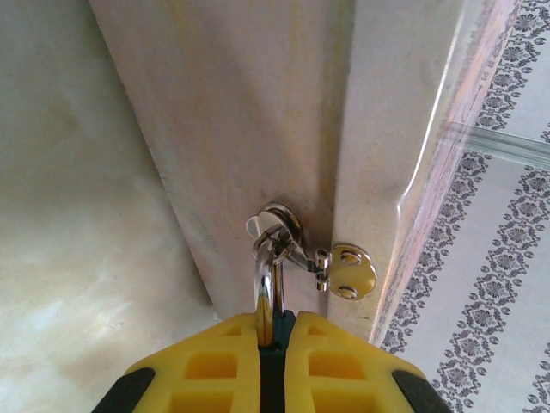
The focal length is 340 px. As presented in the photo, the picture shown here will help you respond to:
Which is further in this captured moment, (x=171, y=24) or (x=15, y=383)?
(x=15, y=383)

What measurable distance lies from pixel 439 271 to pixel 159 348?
2.145 feet

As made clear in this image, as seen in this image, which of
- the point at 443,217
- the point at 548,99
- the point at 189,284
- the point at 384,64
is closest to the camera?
the point at 384,64

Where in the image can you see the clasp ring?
(277, 230)

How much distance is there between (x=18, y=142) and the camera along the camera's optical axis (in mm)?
87

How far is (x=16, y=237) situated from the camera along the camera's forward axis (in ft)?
0.312

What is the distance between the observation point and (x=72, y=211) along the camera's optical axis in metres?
0.106

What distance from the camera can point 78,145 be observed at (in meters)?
0.100

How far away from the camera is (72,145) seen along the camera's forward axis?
9.8cm

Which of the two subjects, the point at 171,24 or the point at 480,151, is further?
the point at 480,151

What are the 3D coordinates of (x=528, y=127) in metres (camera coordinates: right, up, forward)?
(0.520, 0.163, 0.669)

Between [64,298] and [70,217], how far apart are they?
31 millimetres

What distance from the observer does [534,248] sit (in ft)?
2.116

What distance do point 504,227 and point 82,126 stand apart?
0.786 metres

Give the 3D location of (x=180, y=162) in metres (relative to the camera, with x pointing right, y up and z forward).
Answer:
(-0.027, 0.014, 0.102)

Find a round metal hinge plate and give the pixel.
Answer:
(351, 271)

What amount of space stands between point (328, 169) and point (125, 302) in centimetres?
11.2

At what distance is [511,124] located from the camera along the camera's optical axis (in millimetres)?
684

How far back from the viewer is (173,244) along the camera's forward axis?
15.1cm
